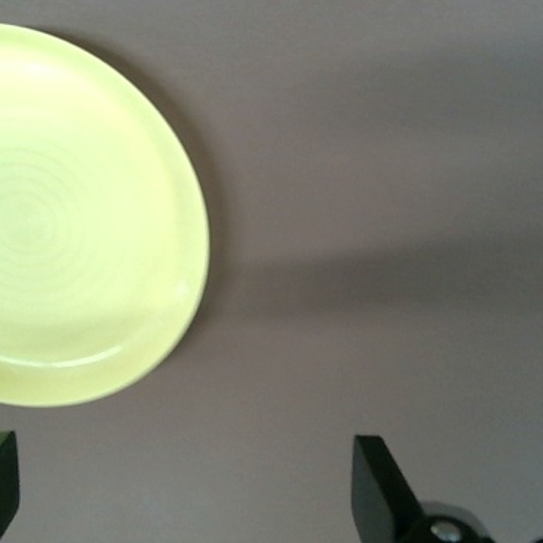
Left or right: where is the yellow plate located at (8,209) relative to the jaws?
left
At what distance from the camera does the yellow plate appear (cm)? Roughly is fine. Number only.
27
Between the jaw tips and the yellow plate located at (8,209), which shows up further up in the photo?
the yellow plate located at (8,209)
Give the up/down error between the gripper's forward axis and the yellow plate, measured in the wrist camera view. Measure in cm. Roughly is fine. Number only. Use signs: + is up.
6
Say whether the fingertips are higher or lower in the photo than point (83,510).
higher
